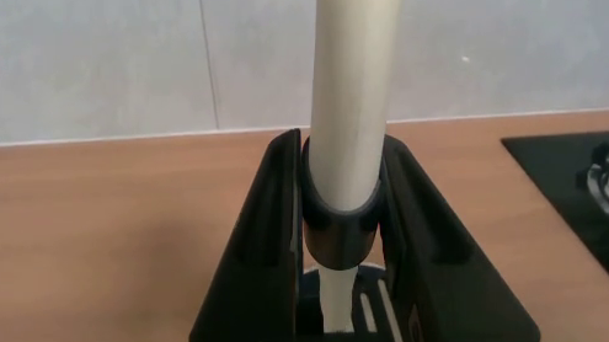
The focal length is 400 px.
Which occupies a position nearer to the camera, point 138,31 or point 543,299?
point 543,299

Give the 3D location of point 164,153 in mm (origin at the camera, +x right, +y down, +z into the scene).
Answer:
(-234, -30, 673)

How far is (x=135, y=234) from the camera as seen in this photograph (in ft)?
1.779

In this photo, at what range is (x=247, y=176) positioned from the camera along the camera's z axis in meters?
0.648

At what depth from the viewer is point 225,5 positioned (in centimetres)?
61.0

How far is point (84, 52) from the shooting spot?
0.627m

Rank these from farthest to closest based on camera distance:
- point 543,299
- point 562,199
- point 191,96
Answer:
point 191,96 → point 562,199 → point 543,299

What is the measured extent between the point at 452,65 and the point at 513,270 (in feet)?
1.340

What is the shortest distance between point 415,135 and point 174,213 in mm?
440

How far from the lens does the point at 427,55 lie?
0.723 metres

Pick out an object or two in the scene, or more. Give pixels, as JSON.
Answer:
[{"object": "cream-handled knife", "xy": [352, 84]}]

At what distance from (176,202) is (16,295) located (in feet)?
0.713

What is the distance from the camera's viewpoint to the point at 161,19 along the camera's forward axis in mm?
610

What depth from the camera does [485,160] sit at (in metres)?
0.684

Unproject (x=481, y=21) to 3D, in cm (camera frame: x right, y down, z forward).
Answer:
(31.1, -26.2, 69.1)

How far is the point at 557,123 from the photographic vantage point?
81.2cm

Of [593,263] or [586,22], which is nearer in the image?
[593,263]

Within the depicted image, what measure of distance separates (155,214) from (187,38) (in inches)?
11.13
